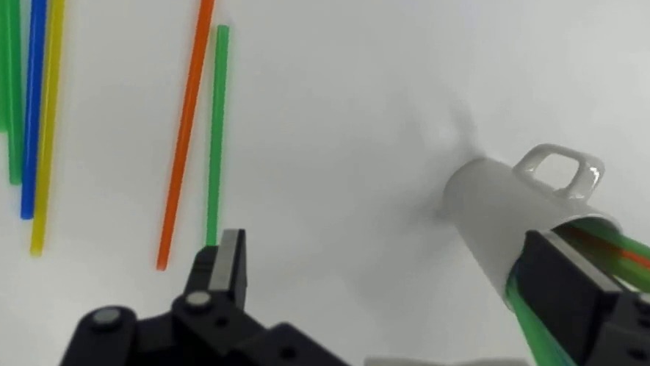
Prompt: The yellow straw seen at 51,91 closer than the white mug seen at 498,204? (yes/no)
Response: yes

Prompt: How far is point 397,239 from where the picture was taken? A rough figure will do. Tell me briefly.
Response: Roughly 44 cm.

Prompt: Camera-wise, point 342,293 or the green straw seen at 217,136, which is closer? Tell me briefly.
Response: Closer: the green straw seen at 217,136

